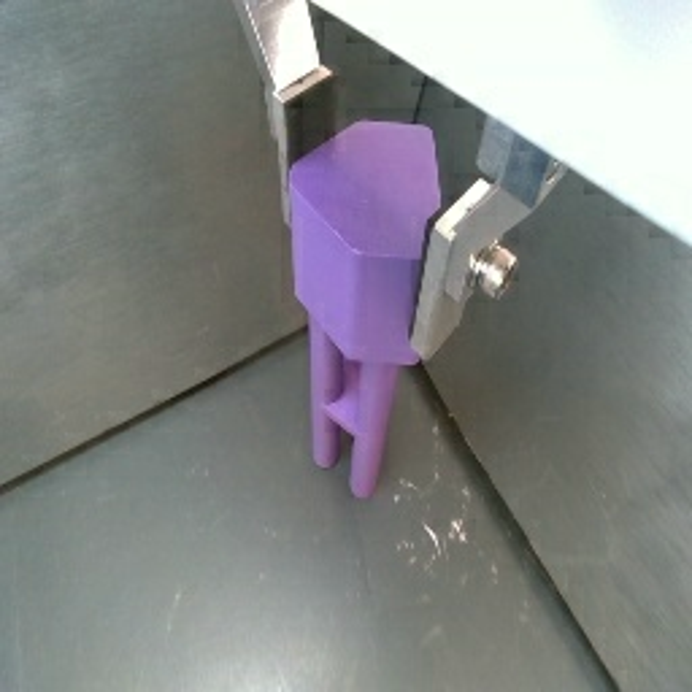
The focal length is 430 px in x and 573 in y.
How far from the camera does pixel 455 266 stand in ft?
0.37

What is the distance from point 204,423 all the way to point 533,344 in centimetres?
20.1

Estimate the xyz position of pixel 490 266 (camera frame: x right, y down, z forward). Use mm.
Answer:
(39, -16, 108)

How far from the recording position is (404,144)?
0.16m

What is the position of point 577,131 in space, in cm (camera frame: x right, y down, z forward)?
(3.7, -2.5, 6.4)

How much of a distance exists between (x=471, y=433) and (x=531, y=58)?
0.664 feet

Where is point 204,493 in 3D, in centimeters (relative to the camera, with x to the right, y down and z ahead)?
(-7.9, 6.4, 24.9)

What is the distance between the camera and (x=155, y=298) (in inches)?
10.21

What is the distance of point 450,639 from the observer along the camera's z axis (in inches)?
8.38

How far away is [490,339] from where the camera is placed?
24.9 cm

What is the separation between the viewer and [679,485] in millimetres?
188

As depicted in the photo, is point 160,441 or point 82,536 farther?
point 160,441

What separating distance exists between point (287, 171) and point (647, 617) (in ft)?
0.70

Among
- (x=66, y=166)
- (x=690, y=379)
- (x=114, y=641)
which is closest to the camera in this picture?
(x=690, y=379)

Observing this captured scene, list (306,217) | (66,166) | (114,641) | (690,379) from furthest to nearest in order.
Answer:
(66,166) > (114,641) > (690,379) > (306,217)

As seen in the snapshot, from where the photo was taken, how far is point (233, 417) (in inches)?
10.71

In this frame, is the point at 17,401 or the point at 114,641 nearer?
the point at 114,641

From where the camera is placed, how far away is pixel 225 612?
0.719ft

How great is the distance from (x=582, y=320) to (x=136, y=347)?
0.26m

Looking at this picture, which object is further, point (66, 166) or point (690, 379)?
point (66, 166)

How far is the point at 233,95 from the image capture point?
262mm

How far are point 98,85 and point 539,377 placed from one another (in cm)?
27.5

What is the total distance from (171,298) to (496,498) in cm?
21.6
